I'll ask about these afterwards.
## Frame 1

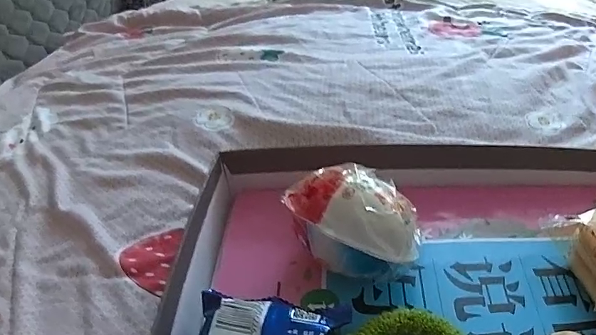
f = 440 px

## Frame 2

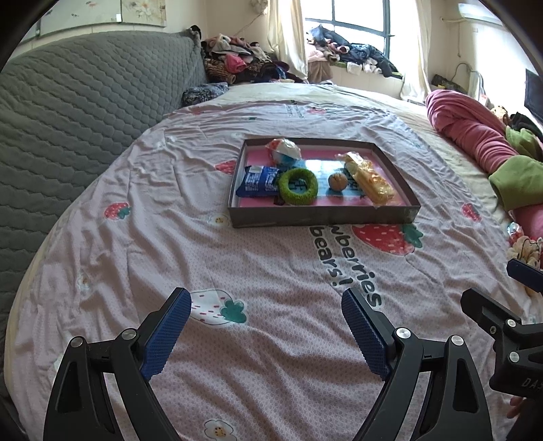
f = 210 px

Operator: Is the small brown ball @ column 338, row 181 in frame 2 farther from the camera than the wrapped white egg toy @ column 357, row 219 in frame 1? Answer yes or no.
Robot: yes
